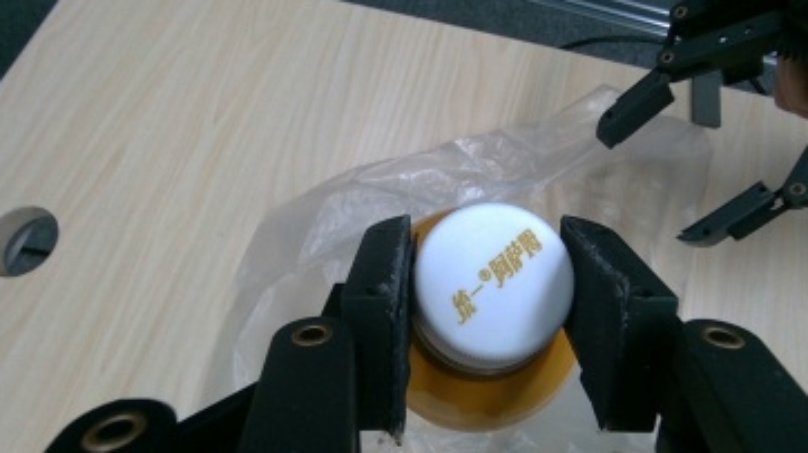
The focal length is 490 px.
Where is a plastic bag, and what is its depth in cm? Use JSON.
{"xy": [541, 166], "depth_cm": 33.7}
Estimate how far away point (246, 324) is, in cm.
30.0
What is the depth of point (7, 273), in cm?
31.7
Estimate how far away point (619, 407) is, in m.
0.078
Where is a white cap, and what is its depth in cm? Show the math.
Location: (494, 280)
Endpoints: (494, 204), (494, 371)
Size in pixels = 371 - 204 = 167 px
Real size ≈ 3.2 cm
Distance from the camera = focal length · real size / size in pixels = 490 · 3.2 / 167 = 9.4 cm
